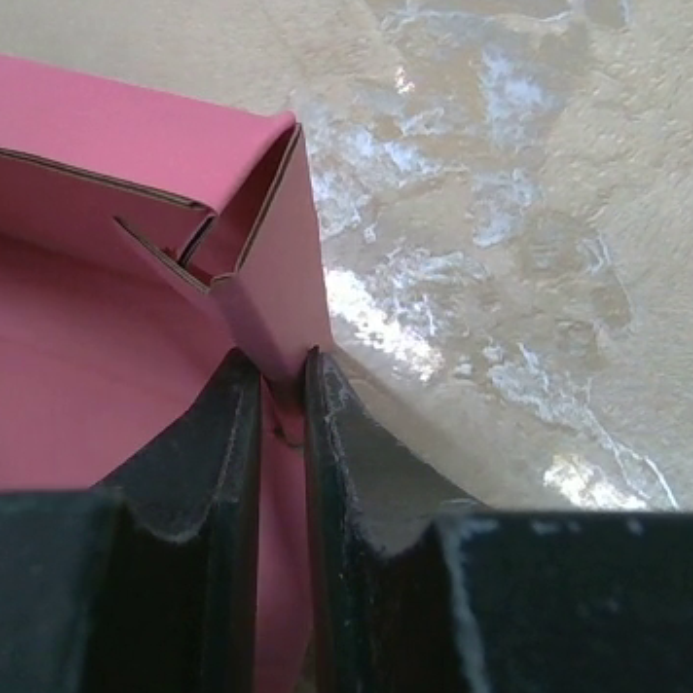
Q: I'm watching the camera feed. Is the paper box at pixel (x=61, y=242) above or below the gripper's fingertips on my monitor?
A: above
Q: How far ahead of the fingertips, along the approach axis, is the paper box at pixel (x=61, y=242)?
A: 3.8 centimeters
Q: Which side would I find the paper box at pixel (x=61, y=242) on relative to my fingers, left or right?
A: left
